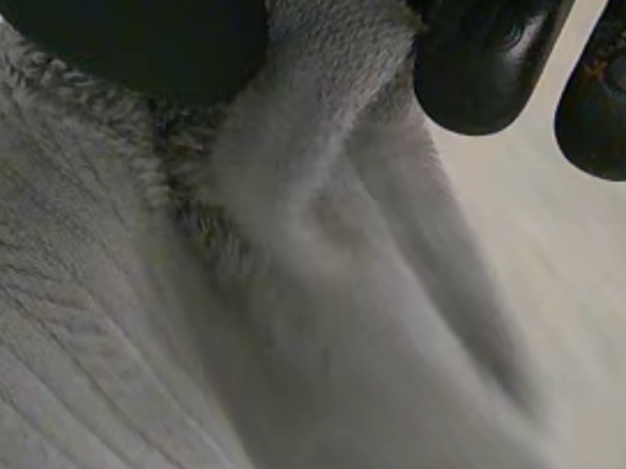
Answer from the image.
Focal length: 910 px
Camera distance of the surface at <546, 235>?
25.6 inches
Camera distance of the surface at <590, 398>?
23.7 inches
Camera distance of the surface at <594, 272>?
24.7 inches
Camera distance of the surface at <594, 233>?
25.0 inches
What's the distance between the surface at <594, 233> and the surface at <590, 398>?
4.5 inches
